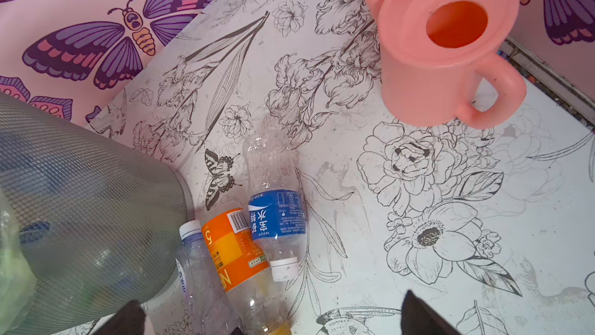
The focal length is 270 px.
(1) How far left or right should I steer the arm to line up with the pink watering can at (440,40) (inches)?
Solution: 5.4 in to the right
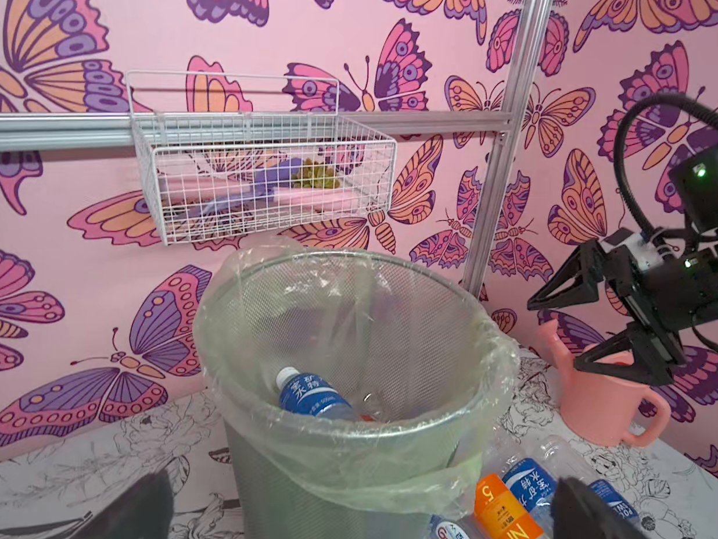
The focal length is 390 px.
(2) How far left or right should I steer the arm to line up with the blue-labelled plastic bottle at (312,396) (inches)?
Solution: 2.1 in to the left
